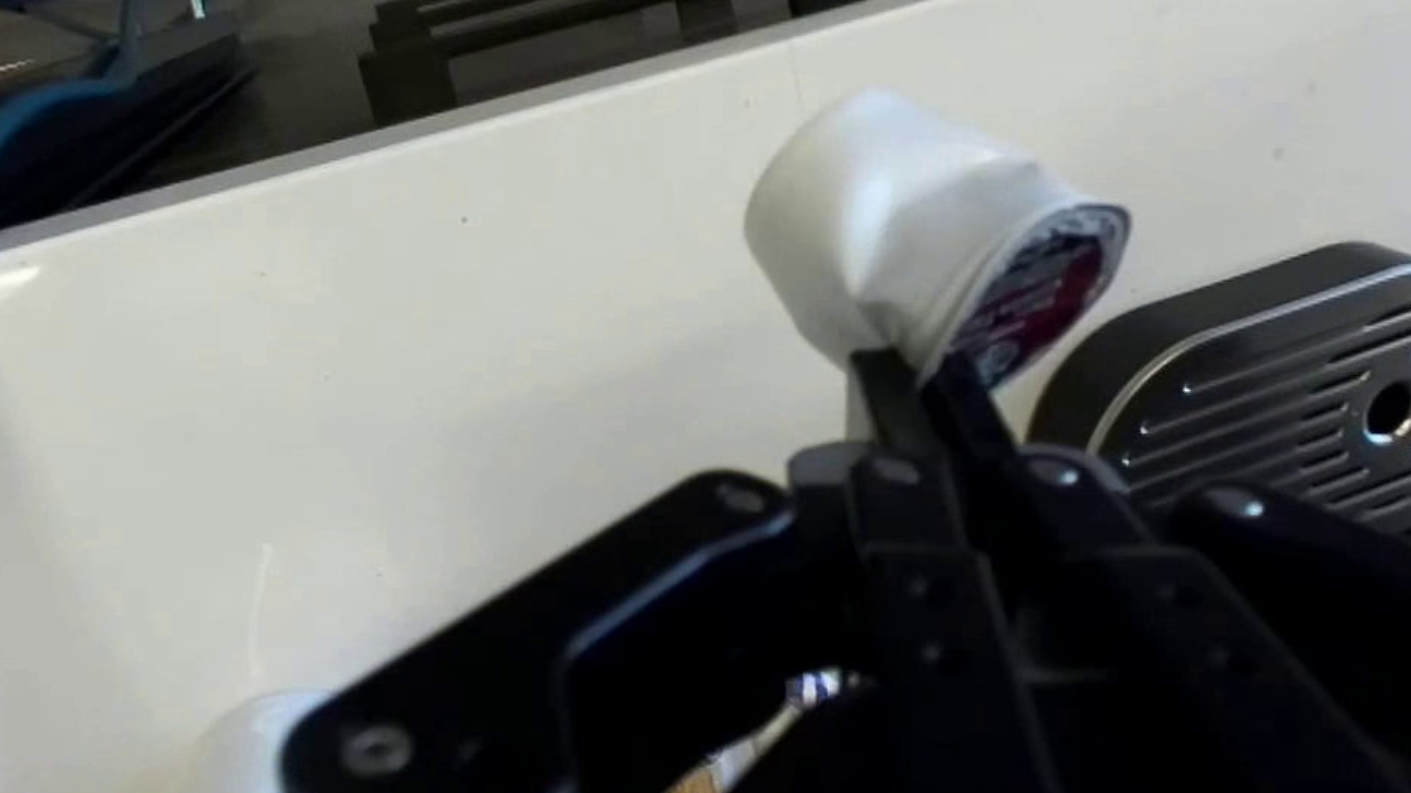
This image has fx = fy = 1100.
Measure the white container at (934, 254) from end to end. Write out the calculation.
Actual size ≈ 5.5 cm
Edge pixels: (771, 162), (1062, 335)
Size in the image = √((1062 − 771)² + (335 − 162)²) = 339 px
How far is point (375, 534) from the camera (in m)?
0.383
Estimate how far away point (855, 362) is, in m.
0.163
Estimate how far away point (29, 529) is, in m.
0.352
